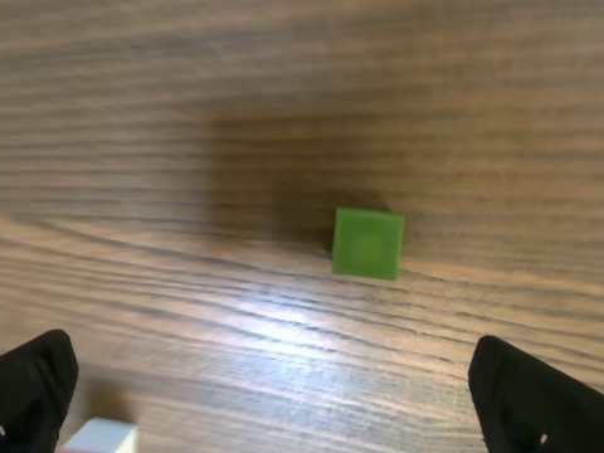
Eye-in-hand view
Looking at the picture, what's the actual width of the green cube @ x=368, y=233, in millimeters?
26 millimeters
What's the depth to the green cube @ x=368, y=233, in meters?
0.163 meters
